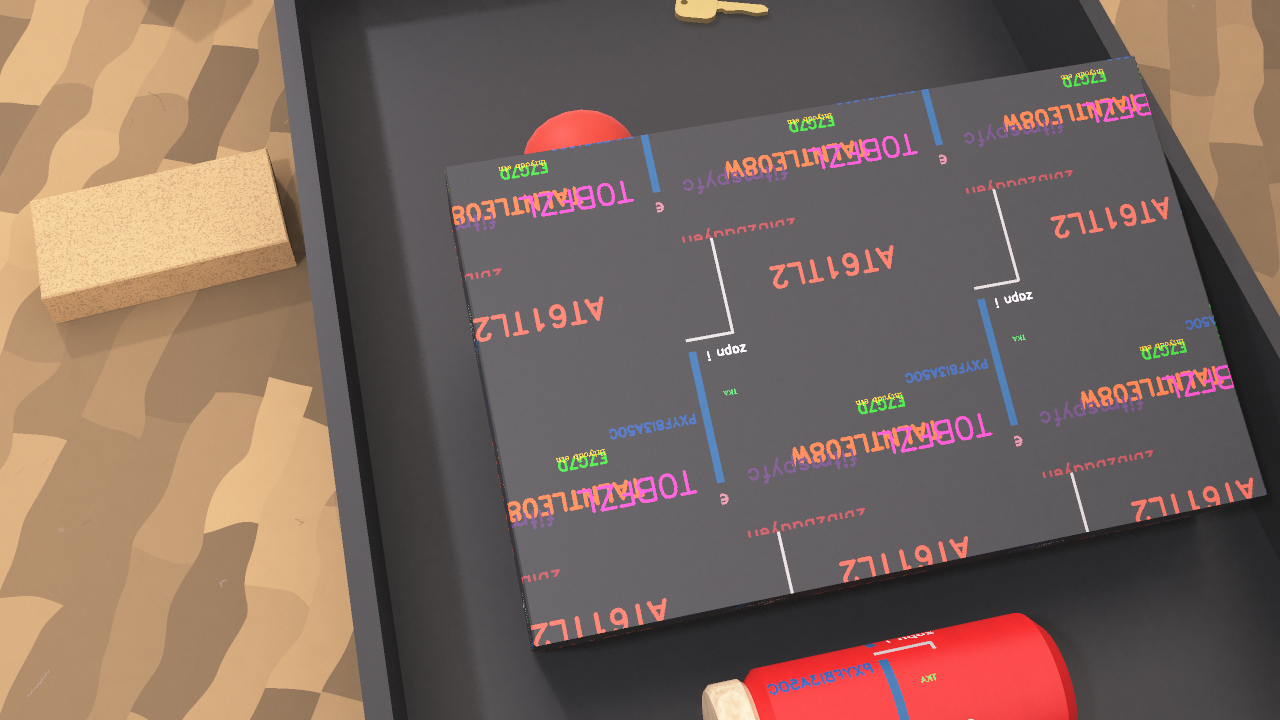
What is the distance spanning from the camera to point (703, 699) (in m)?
0.564

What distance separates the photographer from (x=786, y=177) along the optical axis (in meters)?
0.598

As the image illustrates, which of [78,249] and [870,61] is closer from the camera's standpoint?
[78,249]

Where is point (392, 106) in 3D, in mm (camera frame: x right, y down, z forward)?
(-132, -135, 775)

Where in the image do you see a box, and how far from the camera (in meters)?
[840, 347], 0.583 meters

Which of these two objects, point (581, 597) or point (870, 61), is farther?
point (870, 61)

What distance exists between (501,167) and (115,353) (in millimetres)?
231

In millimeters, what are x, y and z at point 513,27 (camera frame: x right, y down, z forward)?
(-70, -185, 809)

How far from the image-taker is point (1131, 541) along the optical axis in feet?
2.094

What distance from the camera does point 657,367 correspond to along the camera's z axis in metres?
0.574

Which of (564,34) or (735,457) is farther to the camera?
(564,34)

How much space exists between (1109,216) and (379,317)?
33.7 centimetres

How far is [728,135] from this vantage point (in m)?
0.600

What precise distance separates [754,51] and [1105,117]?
0.778ft

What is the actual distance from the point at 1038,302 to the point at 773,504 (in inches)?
5.52

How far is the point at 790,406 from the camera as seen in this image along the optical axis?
1.888ft

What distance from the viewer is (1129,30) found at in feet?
2.682

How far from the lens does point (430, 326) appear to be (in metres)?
0.697
